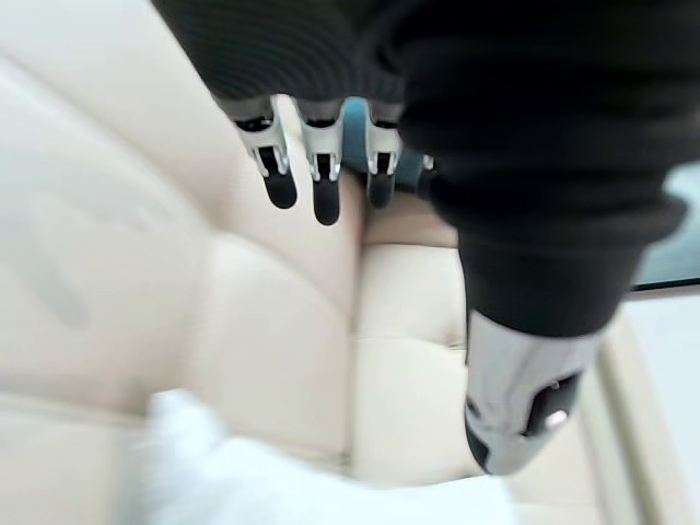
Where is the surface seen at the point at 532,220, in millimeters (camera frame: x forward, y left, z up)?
(61, -32, 10)

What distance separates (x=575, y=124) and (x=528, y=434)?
0.08 m

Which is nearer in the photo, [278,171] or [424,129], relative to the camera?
[424,129]

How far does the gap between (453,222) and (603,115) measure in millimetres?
31

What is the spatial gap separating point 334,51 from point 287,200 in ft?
0.43

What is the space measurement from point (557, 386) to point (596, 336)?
0.047 feet

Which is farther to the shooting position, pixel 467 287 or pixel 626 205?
pixel 467 287

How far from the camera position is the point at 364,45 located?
0.06 meters

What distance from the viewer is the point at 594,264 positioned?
0.199 feet

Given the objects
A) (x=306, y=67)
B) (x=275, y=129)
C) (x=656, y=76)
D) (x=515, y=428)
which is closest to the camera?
(x=656, y=76)

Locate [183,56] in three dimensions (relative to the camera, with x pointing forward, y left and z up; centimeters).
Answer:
(35.6, 19.1, 23.4)

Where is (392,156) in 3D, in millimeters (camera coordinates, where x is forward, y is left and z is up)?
(166, -16, 58)

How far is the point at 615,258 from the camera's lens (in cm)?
6.0

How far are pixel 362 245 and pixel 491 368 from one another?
2.312 feet

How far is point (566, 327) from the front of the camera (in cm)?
6.8

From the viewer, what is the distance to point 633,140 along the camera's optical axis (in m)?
0.05

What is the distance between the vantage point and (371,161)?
0.18 m

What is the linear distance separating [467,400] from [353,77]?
92 millimetres

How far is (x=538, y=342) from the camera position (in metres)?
0.07

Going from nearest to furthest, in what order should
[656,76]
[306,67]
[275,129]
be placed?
[656,76] → [306,67] → [275,129]

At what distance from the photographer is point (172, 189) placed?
326mm

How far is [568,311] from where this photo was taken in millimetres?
66

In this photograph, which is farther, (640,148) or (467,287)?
(467,287)
